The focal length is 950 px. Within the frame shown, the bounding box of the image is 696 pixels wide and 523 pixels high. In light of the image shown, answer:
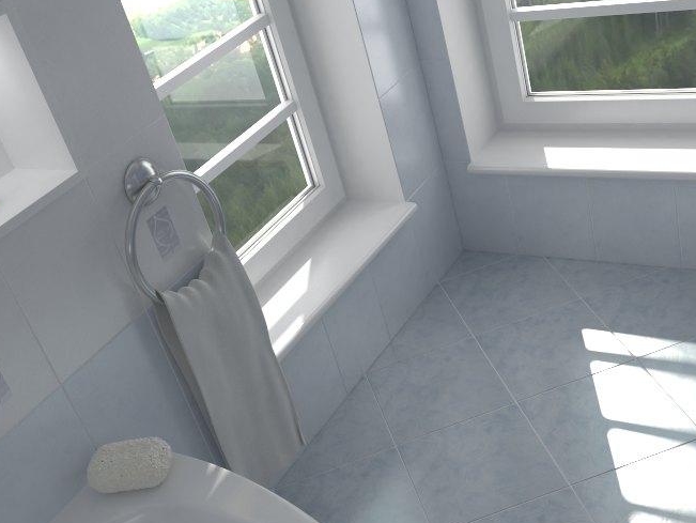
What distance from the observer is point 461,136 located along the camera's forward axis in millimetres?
2912

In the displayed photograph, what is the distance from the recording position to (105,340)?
1919 millimetres

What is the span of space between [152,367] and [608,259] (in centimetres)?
150

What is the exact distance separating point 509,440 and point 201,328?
831 millimetres

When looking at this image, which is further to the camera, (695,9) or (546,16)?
(546,16)

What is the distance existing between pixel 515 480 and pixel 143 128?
1167 mm

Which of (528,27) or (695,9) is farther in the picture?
(528,27)

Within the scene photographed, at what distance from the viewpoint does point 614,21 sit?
268 centimetres

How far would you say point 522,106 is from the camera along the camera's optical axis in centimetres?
297

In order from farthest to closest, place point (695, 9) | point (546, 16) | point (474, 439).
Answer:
point (546, 16) > point (695, 9) > point (474, 439)

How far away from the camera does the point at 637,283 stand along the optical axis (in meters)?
2.76

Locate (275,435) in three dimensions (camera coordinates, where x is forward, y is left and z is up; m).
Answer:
(2.28, 0.18, -0.42)

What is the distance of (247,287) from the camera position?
2149 mm

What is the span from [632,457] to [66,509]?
126cm

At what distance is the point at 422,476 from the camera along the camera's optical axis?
2319 mm

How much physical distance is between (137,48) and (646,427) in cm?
145

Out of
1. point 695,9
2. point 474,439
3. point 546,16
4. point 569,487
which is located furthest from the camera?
point 546,16

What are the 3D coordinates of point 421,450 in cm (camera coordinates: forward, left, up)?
(240, -19, -48)

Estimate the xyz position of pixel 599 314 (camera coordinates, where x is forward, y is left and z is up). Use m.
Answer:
(2.68, -0.71, -0.15)

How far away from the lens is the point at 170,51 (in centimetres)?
228

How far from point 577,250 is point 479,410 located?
0.72 meters

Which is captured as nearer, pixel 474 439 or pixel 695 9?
pixel 474 439

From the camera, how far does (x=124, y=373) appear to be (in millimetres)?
1969
